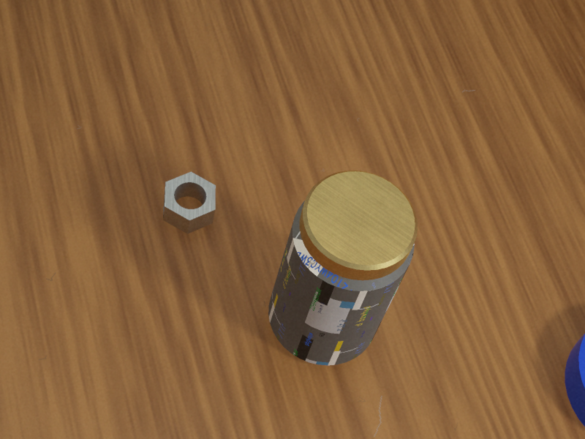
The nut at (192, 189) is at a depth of seventy-three centimetres.
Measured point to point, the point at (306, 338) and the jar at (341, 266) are eight centimetres apart.
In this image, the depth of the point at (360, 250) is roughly fifty-nine centimetres.
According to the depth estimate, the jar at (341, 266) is fifty-nine centimetres from the camera.
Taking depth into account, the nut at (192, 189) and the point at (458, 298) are nineteen centimetres apart.
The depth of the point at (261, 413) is sixty-six centimetres.
